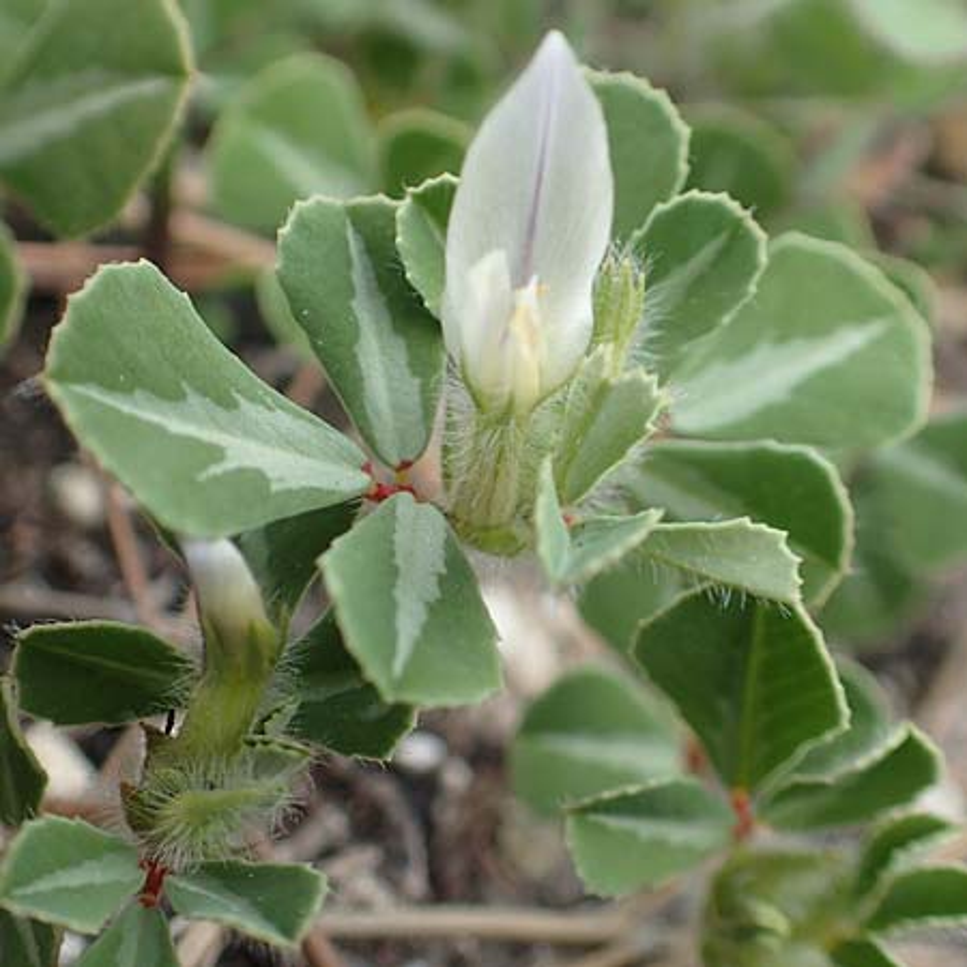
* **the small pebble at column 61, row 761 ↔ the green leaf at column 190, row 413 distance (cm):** 4
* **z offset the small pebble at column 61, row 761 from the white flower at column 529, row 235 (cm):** 3
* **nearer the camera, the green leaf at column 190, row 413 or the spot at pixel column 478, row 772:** green leaf at column 190, row 413
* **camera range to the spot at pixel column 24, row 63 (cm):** 12
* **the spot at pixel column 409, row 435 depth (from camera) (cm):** 11
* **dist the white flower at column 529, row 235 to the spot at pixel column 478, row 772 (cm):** 6
